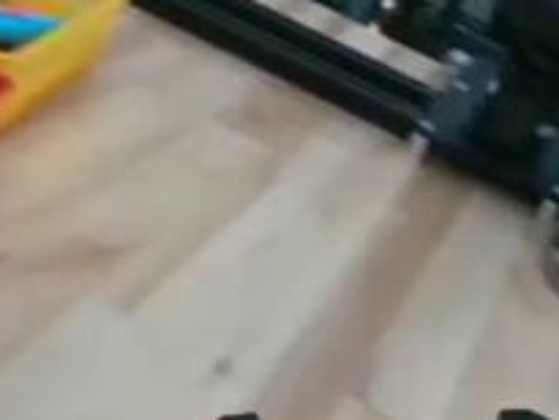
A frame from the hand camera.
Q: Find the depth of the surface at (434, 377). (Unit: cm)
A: Roughly 45.1 cm
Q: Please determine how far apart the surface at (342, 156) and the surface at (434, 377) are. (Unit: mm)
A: Roughly 214 mm
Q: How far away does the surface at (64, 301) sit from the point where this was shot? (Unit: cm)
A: Roughly 41.4 cm
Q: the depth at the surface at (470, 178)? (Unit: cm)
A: Roughly 66.1 cm
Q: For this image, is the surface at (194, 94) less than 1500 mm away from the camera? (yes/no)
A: Yes
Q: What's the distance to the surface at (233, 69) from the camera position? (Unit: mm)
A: Roughly 687 mm
